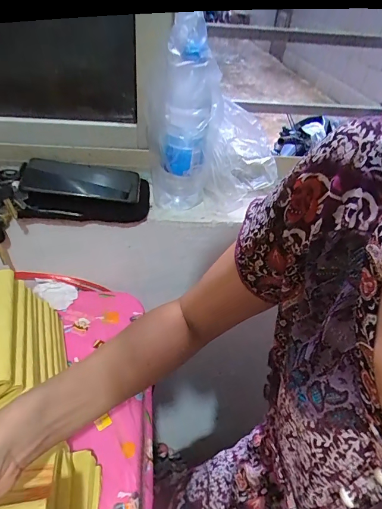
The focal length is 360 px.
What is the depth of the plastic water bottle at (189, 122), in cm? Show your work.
Endpoints: (194, 12), (178, 210)
Actual size ≈ 26.9 cm
Size in the image = √((194 − 178)² + (210 − 12)²) = 199 px
Depth = focal length × actual size ÷ size in the image = 360 × 26.9 ÷ 199 = 48.7 cm
